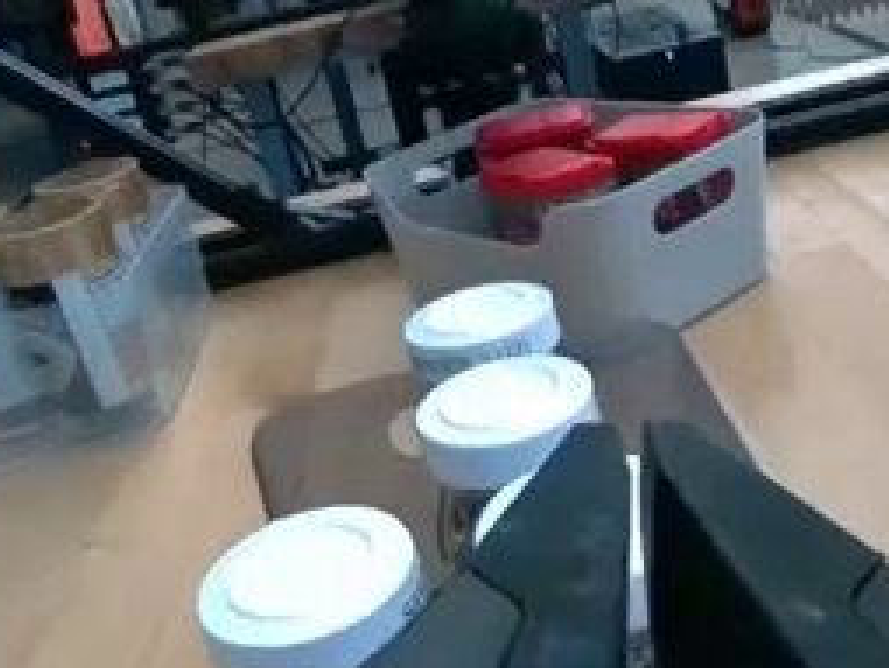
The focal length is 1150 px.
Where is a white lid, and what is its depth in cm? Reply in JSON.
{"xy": [313, 589], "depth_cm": 21.9}
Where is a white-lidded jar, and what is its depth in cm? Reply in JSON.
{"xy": [491, 323], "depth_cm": 31.7}
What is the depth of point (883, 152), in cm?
71.4
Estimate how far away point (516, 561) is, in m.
0.076
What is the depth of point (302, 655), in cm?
20.8
